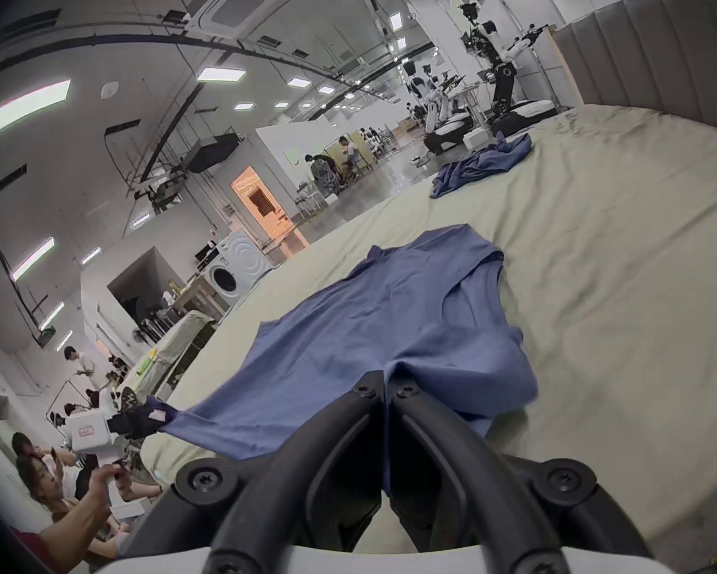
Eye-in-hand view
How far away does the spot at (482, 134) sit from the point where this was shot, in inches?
105.2 in
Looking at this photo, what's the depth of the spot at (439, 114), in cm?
334.3 cm
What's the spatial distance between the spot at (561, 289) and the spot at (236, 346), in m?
0.863 m
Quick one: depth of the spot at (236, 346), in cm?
78.7 cm
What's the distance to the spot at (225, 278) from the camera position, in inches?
117.6 in
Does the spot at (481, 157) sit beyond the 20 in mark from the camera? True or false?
true
